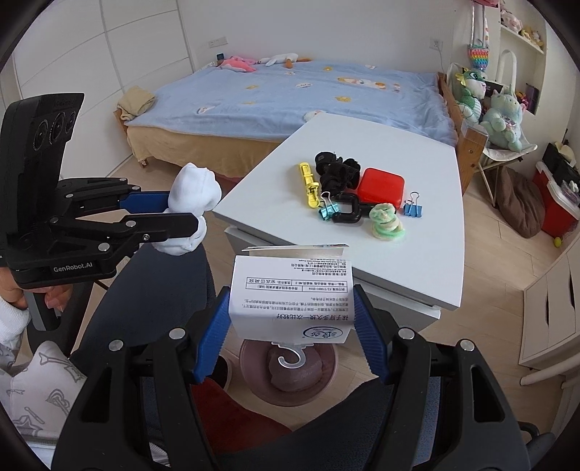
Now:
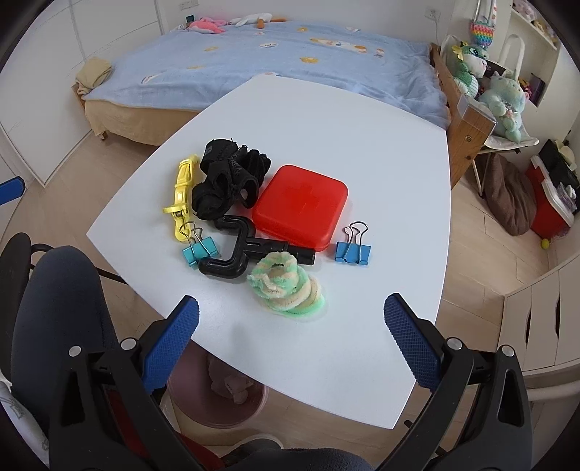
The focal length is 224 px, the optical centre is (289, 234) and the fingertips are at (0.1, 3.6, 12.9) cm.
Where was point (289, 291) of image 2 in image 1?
[392, 218]
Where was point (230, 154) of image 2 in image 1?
[335, 160]
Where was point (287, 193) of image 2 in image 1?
[374, 180]
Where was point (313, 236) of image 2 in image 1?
[393, 200]
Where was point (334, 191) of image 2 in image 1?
[398, 180]
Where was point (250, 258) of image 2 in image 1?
[362, 212]
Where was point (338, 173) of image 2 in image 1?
[395, 174]
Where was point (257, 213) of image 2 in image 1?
[360, 190]
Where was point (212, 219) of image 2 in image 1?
[333, 194]
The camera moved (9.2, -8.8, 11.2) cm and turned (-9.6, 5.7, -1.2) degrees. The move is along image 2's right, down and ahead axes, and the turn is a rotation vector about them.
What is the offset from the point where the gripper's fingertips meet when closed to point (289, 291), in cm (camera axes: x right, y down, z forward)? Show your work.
In image 1: (392, 218)
Lens distortion: small
Corrected for the turn = (392, 218) rotated by (9.6, -5.7, 1.2) degrees = (369, 183)
Parallax in y = 183 − 291 = -108 px
Pixels from centre = 183 − 234 = -51 px
Depth = (focal length × move down − pixels from centre × move ahead) / parallax = (224 × (-8.8) − (-51) × 11.2) / (-108) = (-1971.2 − (-571.2)) / (-108) = -1400 / (-108) = 13.0 cm
Right of the camera = (x − centre x) × depth / focal length = (289 − 289) × 13.0 / 224 = 0.0 cm
Down from the camera = (y − centre y) × depth / focal length = (291 − 234) × 13.0 / 224 = 3.3 cm
From the fingertips = (right, down, depth) − fingertips = (0.0, 3.3, 13.0) − (0.1, 3.6, 12.9) = (-0.1, -0.3, 0.1) cm
Would the fingertips close on that exact spot? yes
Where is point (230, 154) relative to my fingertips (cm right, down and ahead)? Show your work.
In image 1: (335, 160)
Lens distortion: too large to triangulate
Depth by eye ≈ 18.1 cm
Right of the camera ≈ -5.2 cm
Down from the camera ≈ -7.0 cm
From the fingertips = (right, down, depth) − fingertips = (-5.2, -7.0, 18.1) − (0.1, 3.6, 12.9) = (-5.3, -10.6, 5.2) cm
Would the fingertips close on that exact spot? no
